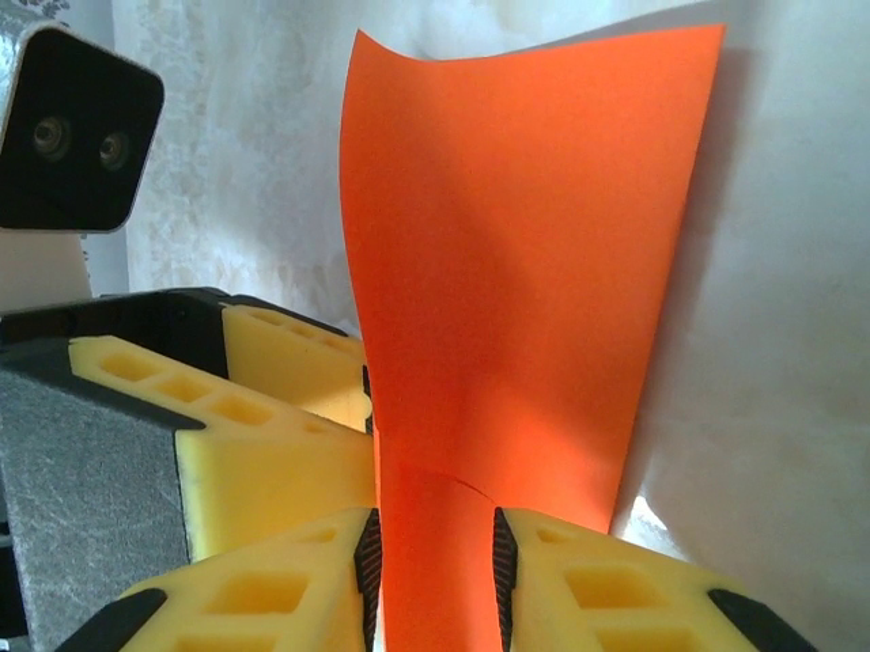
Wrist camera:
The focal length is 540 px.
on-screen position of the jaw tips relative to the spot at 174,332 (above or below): below
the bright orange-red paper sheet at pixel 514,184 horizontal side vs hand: right
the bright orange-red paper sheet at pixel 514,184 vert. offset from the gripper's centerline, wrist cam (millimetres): 52 up
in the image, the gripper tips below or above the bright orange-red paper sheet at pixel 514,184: below
